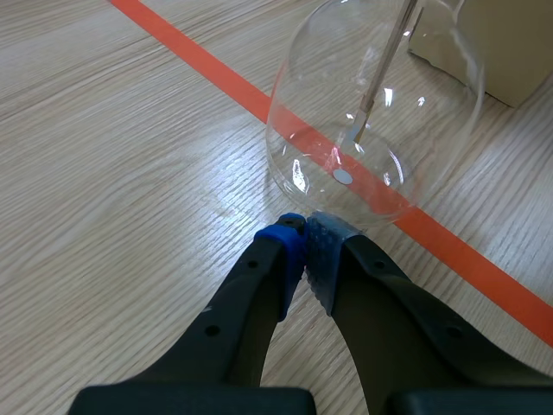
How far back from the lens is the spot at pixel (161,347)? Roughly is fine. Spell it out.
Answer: Fifteen centimetres
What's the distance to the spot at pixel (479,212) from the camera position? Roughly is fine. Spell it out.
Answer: Twenty centimetres
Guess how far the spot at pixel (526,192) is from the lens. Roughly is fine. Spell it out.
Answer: Twenty-one centimetres
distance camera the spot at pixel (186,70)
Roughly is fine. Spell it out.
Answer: Twenty-four centimetres
